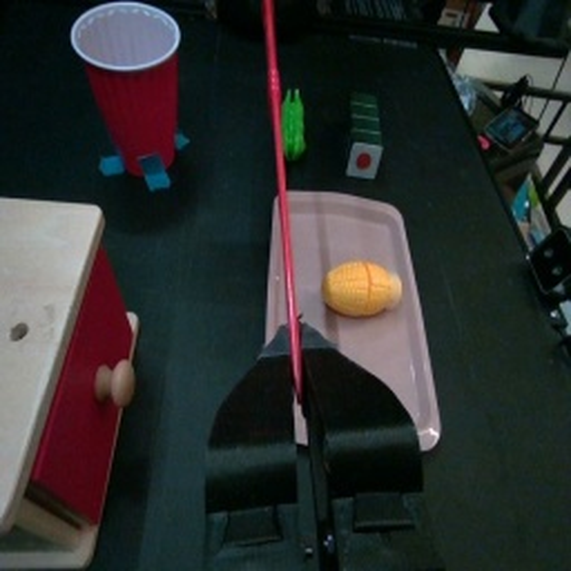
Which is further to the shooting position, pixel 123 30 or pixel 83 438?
pixel 123 30

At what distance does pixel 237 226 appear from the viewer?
1.287 ft

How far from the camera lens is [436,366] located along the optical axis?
1.111ft

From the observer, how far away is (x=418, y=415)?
30.9 centimetres

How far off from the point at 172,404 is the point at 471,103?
0.939 m

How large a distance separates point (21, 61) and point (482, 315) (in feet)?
2.160

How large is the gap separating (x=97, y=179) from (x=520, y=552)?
0.494m

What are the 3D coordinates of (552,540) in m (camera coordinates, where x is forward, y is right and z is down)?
(0.278, 0.212, 0.152)

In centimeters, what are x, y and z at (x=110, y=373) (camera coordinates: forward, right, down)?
(23.4, -11.8, 4.3)

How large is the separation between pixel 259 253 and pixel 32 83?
1.251ft

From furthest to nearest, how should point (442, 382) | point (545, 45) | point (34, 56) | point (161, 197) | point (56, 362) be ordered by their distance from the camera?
point (545, 45)
point (34, 56)
point (161, 197)
point (442, 382)
point (56, 362)

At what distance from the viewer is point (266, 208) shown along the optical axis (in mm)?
409

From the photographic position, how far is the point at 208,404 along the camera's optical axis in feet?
0.979

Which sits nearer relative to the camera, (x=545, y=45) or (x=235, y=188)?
(x=235, y=188)

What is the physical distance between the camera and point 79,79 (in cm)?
48.9

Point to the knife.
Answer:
(279,137)

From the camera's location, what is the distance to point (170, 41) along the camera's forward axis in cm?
36.6

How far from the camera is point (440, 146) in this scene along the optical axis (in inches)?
19.73
